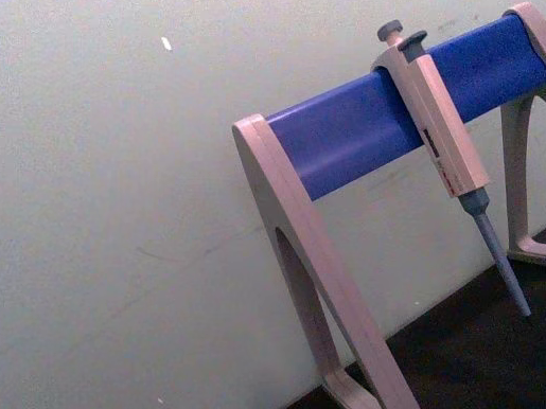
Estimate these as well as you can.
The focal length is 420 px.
Of the two, the surface at (67, 320) and the surface at (432, 88), the one nearest the camera is the surface at (432, 88).
The distance from the surface at (503, 368) to the surface at (432, 88) is 194 mm.
In this photo, of the surface at (394, 171) and the surface at (188, 34), the one closer to the camera is the surface at (188, 34).
The distance separating the surface at (394, 171) and the surface at (188, 34) is roughly 224 mm.
Checking the surface at (16, 19) against the surface at (254, 269), the farther from the camera turns out to be the surface at (254, 269).
Along the camera's viewing axis, the surface at (503, 368) is 265 mm out.
The surface at (254, 269) and the surface at (67, 320) are 162 mm apart.
